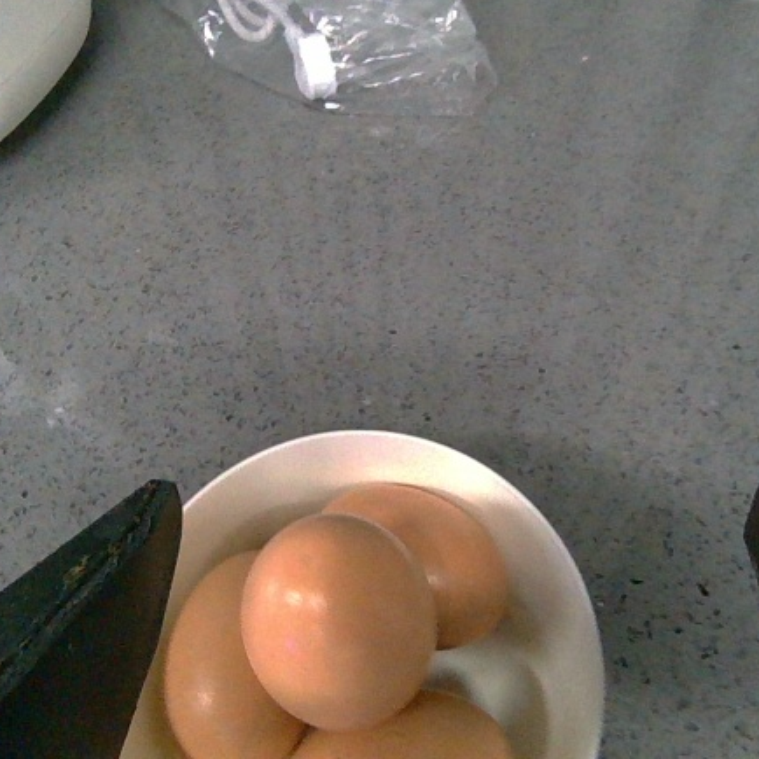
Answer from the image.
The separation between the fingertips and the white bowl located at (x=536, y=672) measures 11 centimetres.
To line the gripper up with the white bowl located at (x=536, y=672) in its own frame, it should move 3 centimetres to the right and 10 centimetres down.
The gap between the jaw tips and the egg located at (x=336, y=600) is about 5 centimetres.
